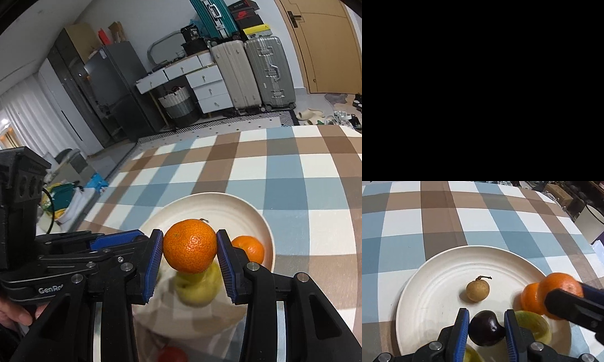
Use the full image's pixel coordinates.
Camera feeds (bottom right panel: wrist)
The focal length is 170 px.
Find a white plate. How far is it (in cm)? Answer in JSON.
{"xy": [435, 285], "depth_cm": 23.2}
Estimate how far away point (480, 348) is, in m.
0.206
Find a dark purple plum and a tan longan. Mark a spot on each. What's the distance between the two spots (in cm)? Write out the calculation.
Dark purple plum: at (485, 328), depth ≈ 12.1 cm
Tan longan: at (478, 288), depth ≈ 22.4 cm
Gap across the image ≈ 2.3 cm
Depth gap = 22.4 - 12.1 = 10.3 cm
Total distance = √(gap across the image² + depth gap²) = √(2.3² + 10.3²) = 10.6 cm
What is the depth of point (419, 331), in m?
0.192
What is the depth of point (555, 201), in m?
1.614
